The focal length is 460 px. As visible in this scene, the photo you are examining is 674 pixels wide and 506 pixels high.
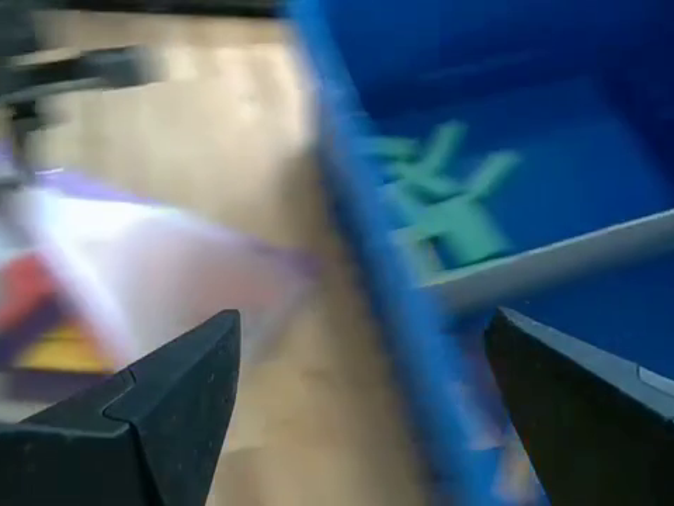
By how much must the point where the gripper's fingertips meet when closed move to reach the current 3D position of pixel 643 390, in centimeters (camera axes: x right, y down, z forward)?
(3.7, 0.1, -4.2)

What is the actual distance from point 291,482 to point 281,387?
0.260ft

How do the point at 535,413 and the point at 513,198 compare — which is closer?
the point at 535,413

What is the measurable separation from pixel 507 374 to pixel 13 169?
27.3 cm

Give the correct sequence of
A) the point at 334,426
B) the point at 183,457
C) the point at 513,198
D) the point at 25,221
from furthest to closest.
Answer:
the point at 513,198
the point at 334,426
the point at 25,221
the point at 183,457

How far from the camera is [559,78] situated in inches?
22.94

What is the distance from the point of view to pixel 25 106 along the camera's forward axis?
0.237 meters

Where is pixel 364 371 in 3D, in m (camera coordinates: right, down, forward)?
(0.026, 0.115, 0.444)

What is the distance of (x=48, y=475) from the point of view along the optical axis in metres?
0.042

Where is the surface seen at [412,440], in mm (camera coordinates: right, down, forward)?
(71, 176, 428)

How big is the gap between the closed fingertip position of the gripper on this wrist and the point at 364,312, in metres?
0.366

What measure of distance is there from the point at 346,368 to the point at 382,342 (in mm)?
49

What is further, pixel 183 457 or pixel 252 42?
pixel 252 42

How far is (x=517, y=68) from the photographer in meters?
0.543

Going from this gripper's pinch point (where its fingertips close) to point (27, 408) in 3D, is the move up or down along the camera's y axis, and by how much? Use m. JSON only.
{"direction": "down", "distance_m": 0.100}

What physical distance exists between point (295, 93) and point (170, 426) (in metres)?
0.559

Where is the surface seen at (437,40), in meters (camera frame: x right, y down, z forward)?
(0.102, -0.216, 0.464)

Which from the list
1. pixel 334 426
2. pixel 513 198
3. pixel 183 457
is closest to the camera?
pixel 183 457

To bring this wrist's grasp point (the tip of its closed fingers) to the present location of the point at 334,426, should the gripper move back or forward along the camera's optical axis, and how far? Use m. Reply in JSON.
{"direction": "forward", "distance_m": 0.302}

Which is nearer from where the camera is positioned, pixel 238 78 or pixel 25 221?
pixel 25 221

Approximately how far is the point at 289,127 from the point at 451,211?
0.216m

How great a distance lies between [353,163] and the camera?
0.306m

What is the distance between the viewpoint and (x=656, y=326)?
484 mm

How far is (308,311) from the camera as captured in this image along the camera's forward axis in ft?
1.489

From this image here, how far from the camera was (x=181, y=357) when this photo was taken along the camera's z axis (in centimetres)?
7.8

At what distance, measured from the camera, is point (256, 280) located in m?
0.450

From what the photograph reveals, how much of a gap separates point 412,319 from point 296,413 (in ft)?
0.636
